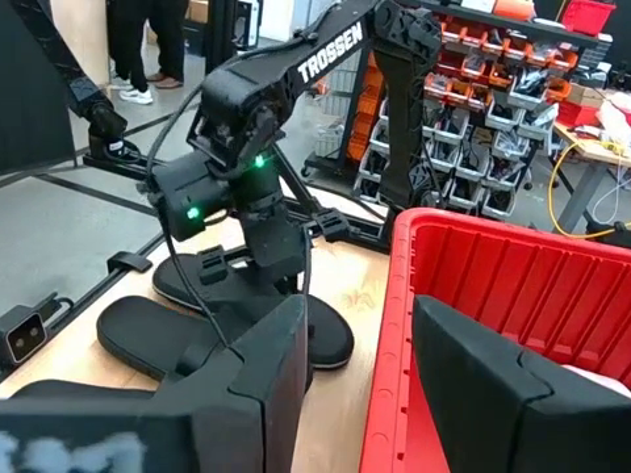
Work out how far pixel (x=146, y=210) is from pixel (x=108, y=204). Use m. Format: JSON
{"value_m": 0.20}
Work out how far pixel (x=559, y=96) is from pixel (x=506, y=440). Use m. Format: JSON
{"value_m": 2.32}
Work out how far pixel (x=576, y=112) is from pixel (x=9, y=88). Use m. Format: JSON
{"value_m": 3.06}
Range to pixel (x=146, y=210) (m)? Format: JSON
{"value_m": 2.26}
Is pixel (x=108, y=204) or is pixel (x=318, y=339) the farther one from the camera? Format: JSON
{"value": "pixel (x=108, y=204)"}
